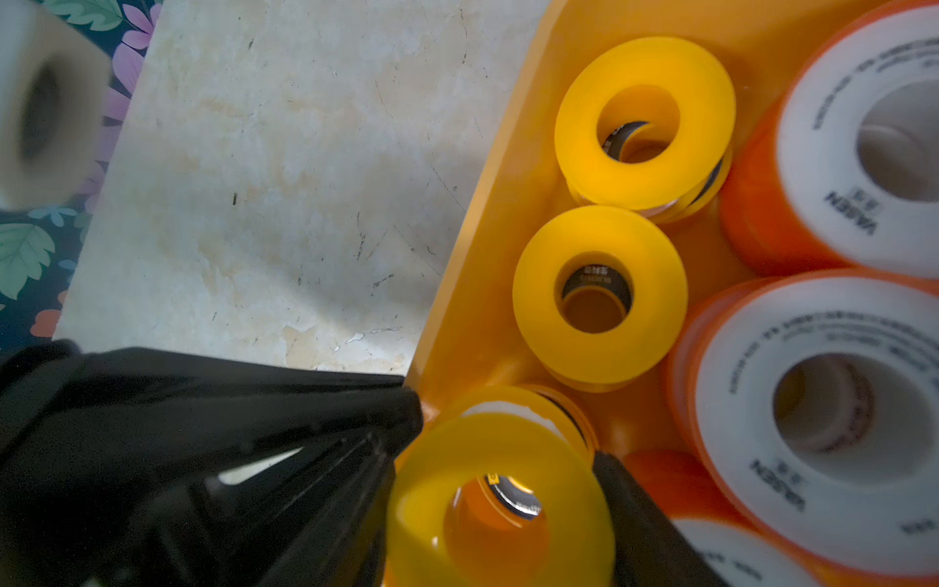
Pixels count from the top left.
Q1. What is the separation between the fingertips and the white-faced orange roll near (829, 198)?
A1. approx. 12.0 cm

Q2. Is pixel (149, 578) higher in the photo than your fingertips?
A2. no

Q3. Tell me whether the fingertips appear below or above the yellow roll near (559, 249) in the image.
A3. below

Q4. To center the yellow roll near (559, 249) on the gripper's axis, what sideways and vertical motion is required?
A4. 2.5 cm right, 4.9 cm up

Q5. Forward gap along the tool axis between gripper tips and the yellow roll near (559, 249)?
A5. approx. 4.1 cm

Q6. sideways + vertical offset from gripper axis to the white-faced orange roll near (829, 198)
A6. 9.5 cm right, 6.8 cm up

